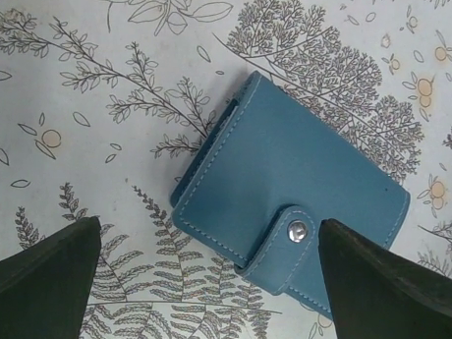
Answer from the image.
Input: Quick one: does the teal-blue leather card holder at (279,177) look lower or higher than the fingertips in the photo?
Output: higher
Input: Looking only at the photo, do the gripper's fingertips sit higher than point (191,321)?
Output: yes
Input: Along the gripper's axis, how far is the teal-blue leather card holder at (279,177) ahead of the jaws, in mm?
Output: 37 millimetres
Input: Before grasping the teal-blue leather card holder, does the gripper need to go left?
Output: no
